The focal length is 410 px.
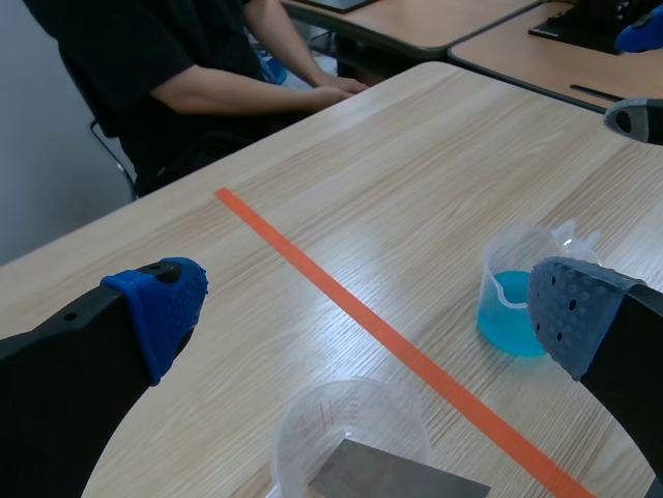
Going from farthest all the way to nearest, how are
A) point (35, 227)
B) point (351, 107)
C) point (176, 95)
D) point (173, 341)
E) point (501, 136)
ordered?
point (35, 227) > point (176, 95) > point (351, 107) > point (501, 136) > point (173, 341)

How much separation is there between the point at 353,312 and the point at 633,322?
335mm

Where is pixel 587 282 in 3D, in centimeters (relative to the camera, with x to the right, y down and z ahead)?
(5.5, 0.6, 8.7)

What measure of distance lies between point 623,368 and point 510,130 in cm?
61.9

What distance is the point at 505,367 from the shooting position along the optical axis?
14.09 inches

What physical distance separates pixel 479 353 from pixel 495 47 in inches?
28.95

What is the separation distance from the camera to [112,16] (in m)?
0.680

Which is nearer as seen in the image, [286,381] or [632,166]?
[286,381]

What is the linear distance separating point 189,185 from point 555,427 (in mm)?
511

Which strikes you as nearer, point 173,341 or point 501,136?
point 173,341

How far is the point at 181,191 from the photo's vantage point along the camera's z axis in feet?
1.833

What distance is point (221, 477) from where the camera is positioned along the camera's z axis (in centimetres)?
31.0

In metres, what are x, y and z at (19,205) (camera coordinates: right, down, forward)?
(-0.645, -0.105, 0.821)

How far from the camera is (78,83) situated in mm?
784

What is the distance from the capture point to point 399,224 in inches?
19.33

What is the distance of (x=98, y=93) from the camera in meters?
0.817

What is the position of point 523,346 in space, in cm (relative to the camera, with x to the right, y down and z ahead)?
(16.3, 7.7, 34.9)

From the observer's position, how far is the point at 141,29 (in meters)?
0.704

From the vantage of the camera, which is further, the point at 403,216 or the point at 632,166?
the point at 632,166

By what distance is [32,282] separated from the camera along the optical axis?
0.457 meters

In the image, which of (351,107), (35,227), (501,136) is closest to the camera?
(501,136)

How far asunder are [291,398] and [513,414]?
7.25 inches

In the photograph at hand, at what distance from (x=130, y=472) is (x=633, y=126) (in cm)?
43.9
